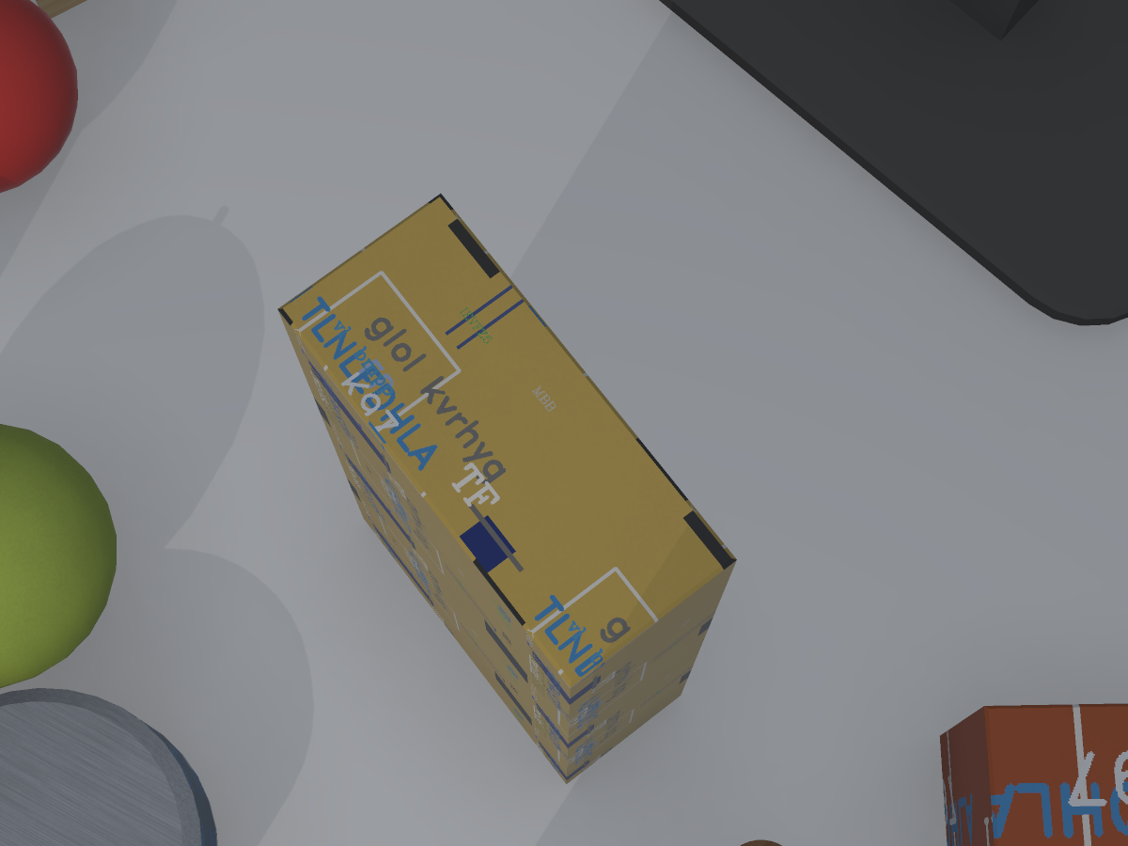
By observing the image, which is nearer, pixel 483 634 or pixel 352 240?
pixel 483 634

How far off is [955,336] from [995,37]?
0.091 m

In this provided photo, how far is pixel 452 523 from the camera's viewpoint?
0.384 meters

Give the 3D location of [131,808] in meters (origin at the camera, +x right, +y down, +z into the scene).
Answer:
(-0.109, 0.097, 0.516)

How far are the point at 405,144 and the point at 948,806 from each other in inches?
9.58

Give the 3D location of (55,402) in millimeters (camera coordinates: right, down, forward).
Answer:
(-144, -6, 581)

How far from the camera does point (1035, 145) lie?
59.2 cm

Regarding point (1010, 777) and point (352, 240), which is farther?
point (352, 240)

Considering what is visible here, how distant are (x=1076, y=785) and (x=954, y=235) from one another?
17.1 centimetres

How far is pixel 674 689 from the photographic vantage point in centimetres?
52.9

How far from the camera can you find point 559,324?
587mm

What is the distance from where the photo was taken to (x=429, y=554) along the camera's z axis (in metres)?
0.457

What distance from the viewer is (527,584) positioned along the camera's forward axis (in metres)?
0.381

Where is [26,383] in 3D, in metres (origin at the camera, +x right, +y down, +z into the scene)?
(-0.153, -0.011, 0.582)

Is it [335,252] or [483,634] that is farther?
[335,252]

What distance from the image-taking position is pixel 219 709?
1.829ft

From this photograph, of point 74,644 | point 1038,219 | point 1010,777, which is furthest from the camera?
point 1038,219

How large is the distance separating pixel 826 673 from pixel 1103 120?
181mm

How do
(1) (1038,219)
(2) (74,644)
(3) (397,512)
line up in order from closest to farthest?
(3) (397,512) → (2) (74,644) → (1) (1038,219)

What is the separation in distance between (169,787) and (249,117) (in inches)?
7.95

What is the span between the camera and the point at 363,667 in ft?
1.839

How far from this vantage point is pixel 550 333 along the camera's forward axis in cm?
39.4

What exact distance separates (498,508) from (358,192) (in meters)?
0.234
